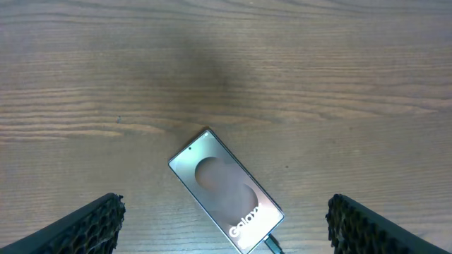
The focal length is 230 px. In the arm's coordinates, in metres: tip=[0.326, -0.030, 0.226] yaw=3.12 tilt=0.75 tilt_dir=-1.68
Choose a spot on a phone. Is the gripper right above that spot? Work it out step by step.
Phone: pixel (237, 204)
Going straight down, the gripper lands at: (212, 199)
Offset right in the picture ≈ 0.035 m
Offset up in the picture ≈ -0.006 m
Picture right, in the arm's axes = (cos(yaw), sin(yaw)) = (cos(3.12), sin(3.12)) = (-1.000, 0.022)
Picture up, in the arm's axes = (-sin(yaw), cos(yaw)) = (-0.022, -1.000)
Move = offset right × picture right + offset up × picture up = 0.035 × (-1.000, 0.022) + (-0.006) × (-0.022, -1.000) = (-0.035, 0.007) m
Target = tip + move = (0.326, -0.030) + (-0.035, 0.007) = (0.291, -0.023) m
Length of the move = √((-0.035)² + 0.007²) = 0.036 m
Lined up (within 0.02 m)? 0.036 ≥ 0.02, so no
